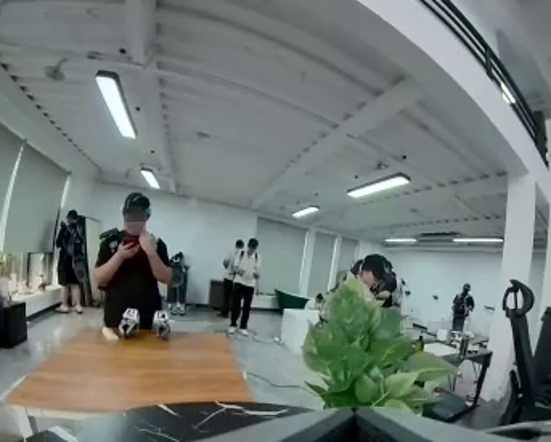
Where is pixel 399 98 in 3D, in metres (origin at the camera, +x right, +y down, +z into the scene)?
(0.896, -1.030, 1.772)

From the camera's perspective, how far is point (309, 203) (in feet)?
17.538

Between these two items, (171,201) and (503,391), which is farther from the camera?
(171,201)

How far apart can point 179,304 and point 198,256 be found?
1207 mm

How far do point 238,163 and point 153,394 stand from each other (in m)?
3.830

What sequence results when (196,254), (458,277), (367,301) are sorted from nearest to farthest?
(367,301) → (458,277) → (196,254)

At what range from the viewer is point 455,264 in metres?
4.358

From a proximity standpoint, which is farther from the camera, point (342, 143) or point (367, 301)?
point (342, 143)

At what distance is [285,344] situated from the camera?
3.817m

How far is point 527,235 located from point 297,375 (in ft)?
10.371

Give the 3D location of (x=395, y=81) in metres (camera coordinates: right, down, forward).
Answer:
(0.875, -1.197, 1.796)

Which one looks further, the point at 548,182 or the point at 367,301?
the point at 548,182

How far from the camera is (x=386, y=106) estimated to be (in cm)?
191.2

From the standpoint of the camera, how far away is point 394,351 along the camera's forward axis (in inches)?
11.12

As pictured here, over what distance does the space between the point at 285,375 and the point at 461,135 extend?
342.9 cm

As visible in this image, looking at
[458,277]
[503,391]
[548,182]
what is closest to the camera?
[503,391]

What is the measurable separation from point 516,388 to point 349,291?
44.33 inches

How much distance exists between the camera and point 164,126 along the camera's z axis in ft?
10.984

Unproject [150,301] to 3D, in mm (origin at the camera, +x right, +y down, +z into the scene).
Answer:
(-936, 525, 1725)

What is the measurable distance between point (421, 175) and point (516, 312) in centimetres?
274.6

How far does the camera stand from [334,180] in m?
4.172

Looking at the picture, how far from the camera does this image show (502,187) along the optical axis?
7.628 feet

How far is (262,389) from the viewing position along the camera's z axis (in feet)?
7.420
